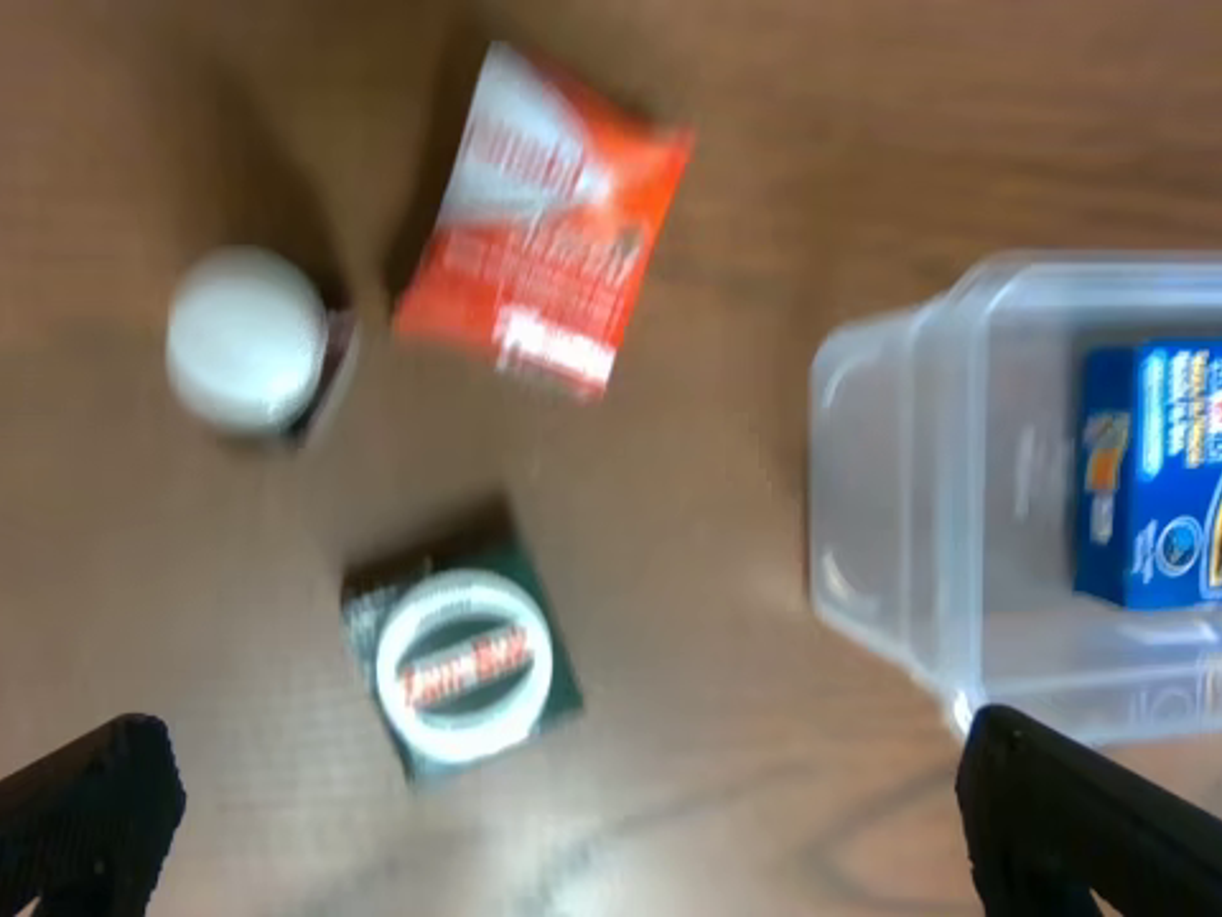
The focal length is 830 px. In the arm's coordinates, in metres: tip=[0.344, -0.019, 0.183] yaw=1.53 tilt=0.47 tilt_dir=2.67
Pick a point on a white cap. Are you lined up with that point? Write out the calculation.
White cap: at (245, 317)
Spot straight below the gripper: (424, 539)
Error right in the picture ≈ -0.043 m
Error up in the picture ≈ 0.059 m
Picture right, in the arm's axes = (cos(yaw), sin(yaw)) = (cos(1.53), sin(1.53)) = (0.041, 0.999)
Picture up, in the arm's axes = (-sin(yaw), cos(yaw)) = (-0.999, 0.041)
Move = error right × picture right + error up × picture up = -0.043 × (0.041, 0.999) + 0.059 × (-0.999, 0.041) = (-0.061, -0.041) m
Target = tip + move = (0.344, -0.019) + (-0.061, -0.041) = (0.283, -0.060) m
Distance to move = √((-0.061)² + (-0.041)²) = 0.073 m
Lined up (within 0.02 m)? 0.073 ≥ 0.02, so no
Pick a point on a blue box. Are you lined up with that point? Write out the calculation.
Blue box: at (1190, 398)
Spot straight below the gripper: (424, 539)
Error right in the picture ≈ 0.277 m
Error up in the picture ≈ 0.053 m
Picture right, in the arm's axes = (cos(yaw), sin(yaw)) = (cos(1.53), sin(1.53)) = (0.041, 0.999)
Picture up, in the arm's axes = (-sin(yaw), cos(yaw)) = (-0.999, 0.041)
Move = error right × picture right + error up × picture up = 0.277 × (0.041, 0.999) + 0.053 × (-0.999, 0.041) = (-0.042, 0.279) m
Target = tip + move = (0.344, -0.019) + (-0.042, 0.279) = (0.302, 0.260) m
Distance to move = √((-0.042)² + 0.279²) = 0.282 m
Lined up (within 0.02 m)? 0.282 ≥ 0.02, so no
